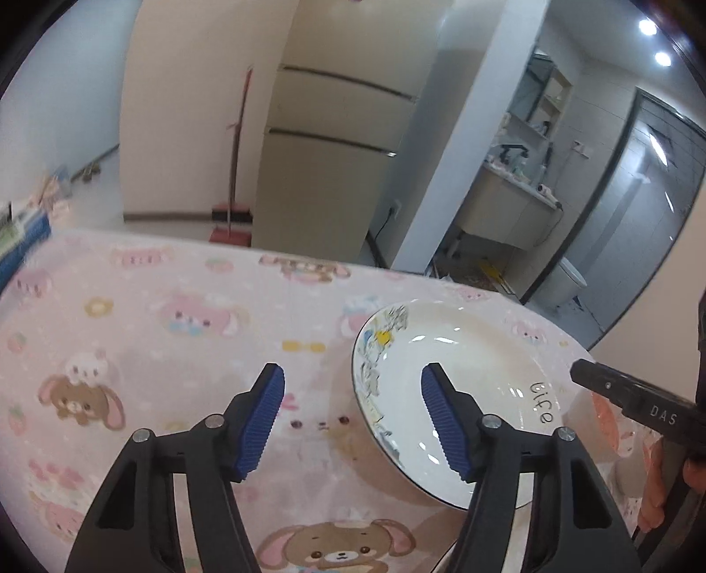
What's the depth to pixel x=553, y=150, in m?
1.44 meters
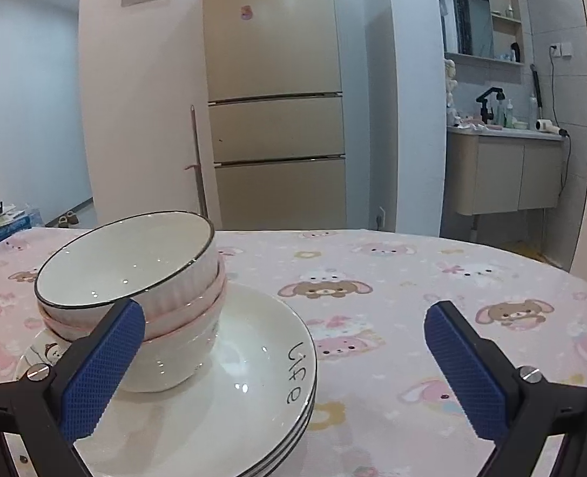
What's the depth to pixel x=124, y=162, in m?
1.68 meters
